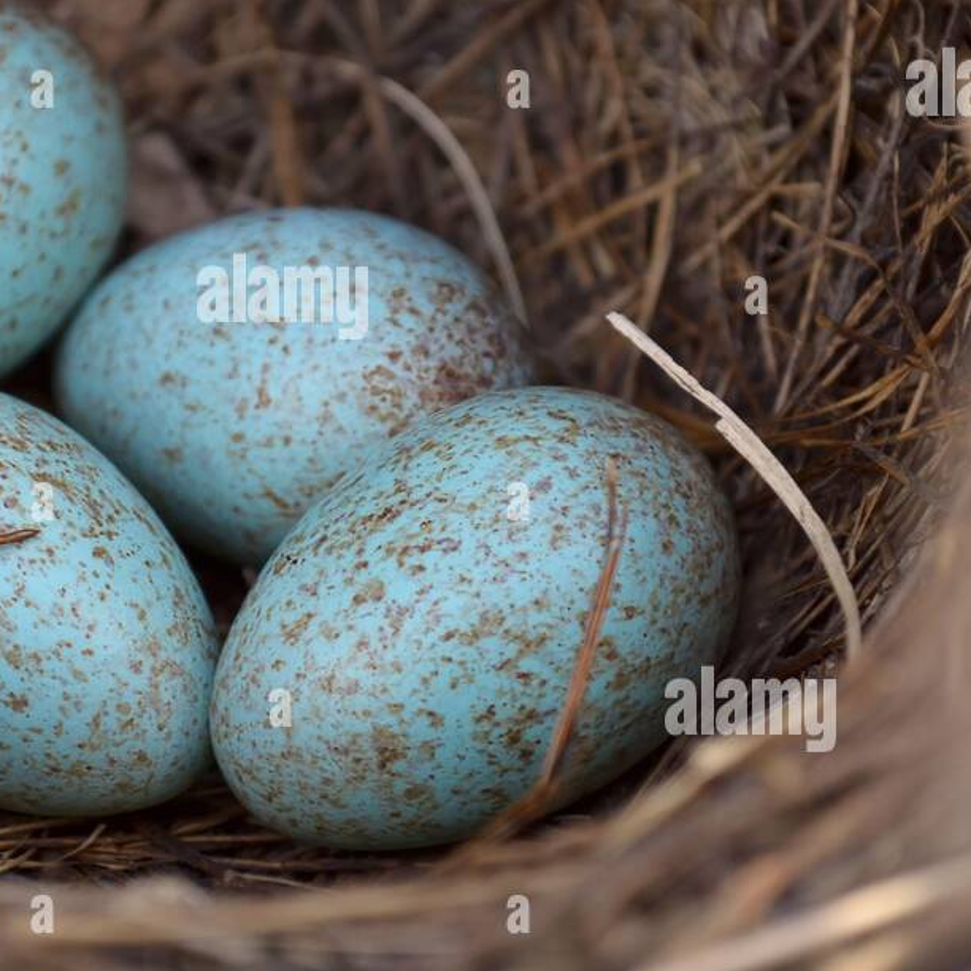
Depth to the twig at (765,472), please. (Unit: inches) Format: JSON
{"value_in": 5.1}
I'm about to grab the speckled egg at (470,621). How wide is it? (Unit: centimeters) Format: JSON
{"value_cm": 1.9}
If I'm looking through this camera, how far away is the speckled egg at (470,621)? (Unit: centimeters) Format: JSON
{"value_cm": 12.7}
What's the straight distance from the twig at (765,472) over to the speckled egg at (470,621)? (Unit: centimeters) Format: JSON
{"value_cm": 1.6}
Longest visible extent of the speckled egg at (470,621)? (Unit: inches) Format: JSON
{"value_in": 1.1}
